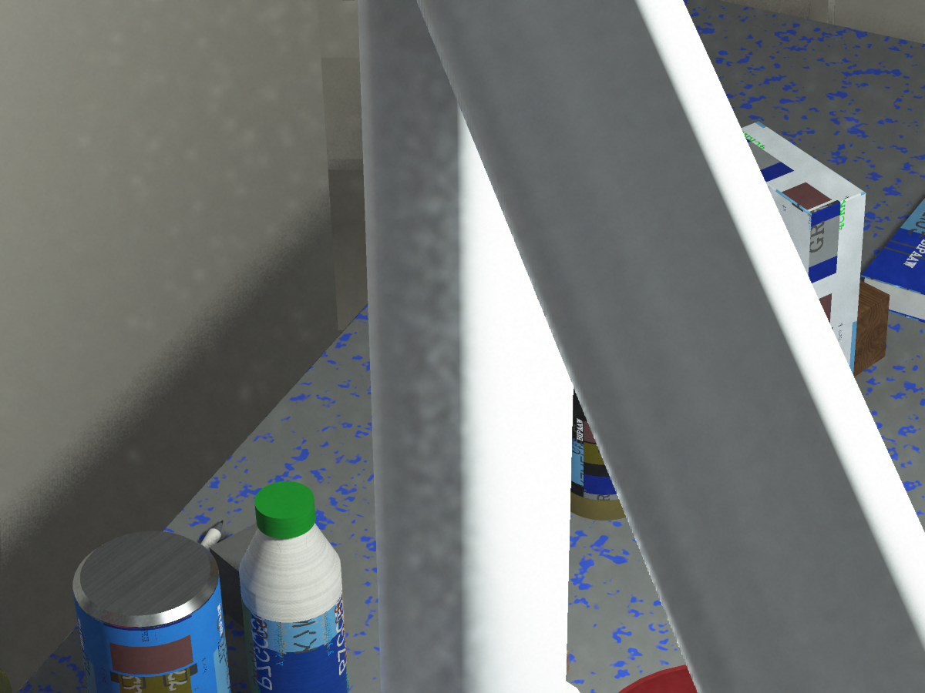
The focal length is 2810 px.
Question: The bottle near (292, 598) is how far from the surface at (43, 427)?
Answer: 2.3ft.

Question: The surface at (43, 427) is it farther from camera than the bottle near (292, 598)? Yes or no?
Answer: Yes.

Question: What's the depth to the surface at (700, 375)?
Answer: 2.6ft.

